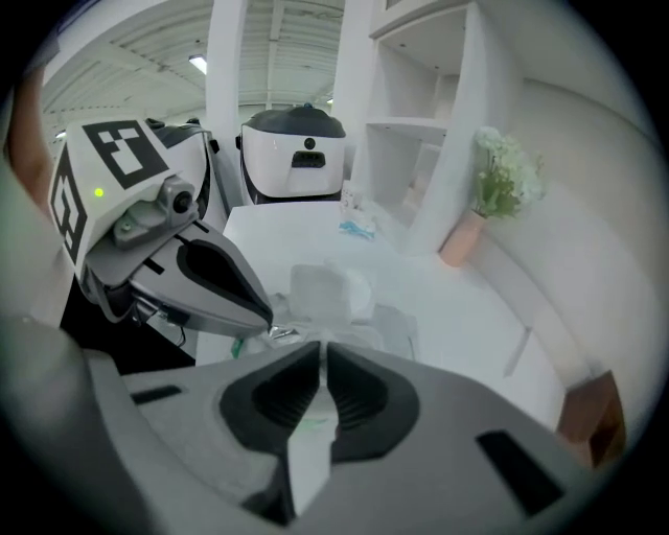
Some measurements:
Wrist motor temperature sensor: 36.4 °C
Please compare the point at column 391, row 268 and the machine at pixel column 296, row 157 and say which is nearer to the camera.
The point at column 391, row 268, by the look of it.
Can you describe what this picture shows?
A fisheye view over a gripper facing a white table with clear and white items on it, another gripper device with black-and-white square markers on the left, white shelves, and a vase of pale flowers on the right.
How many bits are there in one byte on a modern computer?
Eight
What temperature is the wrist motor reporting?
36.4 °C
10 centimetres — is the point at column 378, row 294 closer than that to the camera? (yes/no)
no
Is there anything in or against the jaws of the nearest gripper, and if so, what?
Nothing clearly visible
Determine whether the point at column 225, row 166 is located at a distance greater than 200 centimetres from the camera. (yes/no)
no
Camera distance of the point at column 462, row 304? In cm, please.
The point at column 462, row 304 sits about 23.0 centimetres away.
